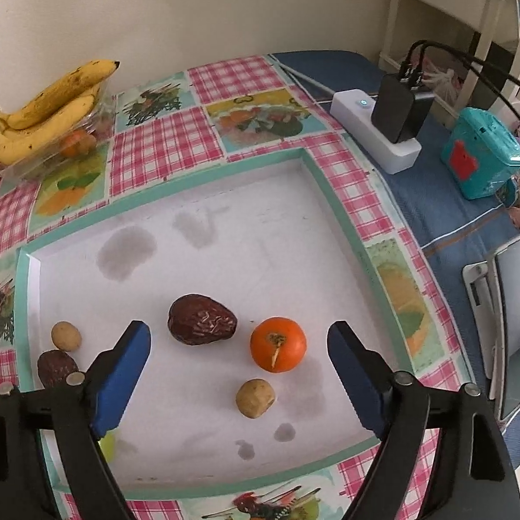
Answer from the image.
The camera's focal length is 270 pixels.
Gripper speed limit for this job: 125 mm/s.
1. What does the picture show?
A two-fingered gripper hangs over a white tray with a green rim holding small round and wrinkled food items, with bananas and a power strip nearby on a patterned tablecloth.
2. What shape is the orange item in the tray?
It is round, like a small ball.
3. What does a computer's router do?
Directs data between networks
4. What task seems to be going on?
The gripper seems to be about to pick up one of the small food items in the tray.
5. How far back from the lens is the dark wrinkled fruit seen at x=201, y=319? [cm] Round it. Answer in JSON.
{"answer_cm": 16}
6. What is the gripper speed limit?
The gripper speed limit is 125 mm/s.
